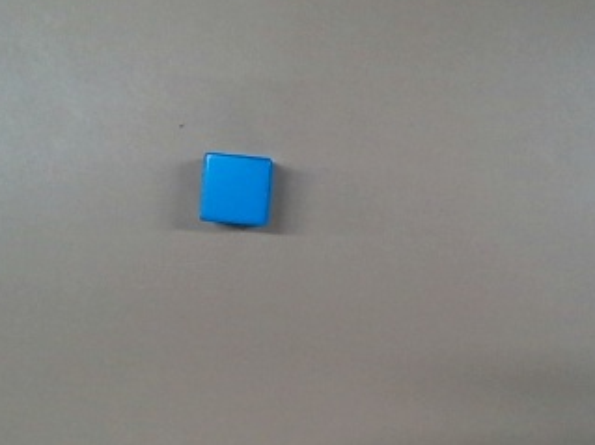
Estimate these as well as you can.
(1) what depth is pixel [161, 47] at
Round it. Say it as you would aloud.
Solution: fifty-eight centimetres
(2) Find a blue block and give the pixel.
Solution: [235, 187]
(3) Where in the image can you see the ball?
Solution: not in frame
